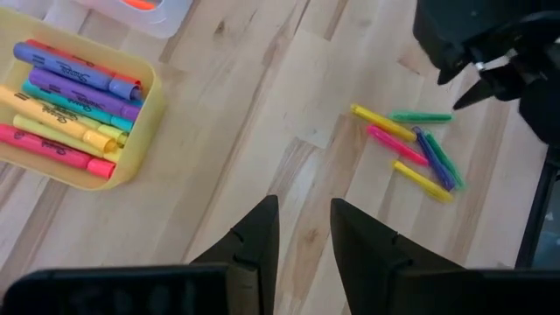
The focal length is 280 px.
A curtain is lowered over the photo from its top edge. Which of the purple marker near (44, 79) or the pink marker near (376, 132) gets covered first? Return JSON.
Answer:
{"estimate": "the purple marker"}
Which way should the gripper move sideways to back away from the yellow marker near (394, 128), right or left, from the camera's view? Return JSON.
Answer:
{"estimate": "left"}
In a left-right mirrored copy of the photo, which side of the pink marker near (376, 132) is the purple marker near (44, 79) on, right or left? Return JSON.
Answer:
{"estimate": "right"}
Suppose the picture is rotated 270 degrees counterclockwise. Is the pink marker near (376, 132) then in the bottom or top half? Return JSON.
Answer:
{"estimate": "bottom"}
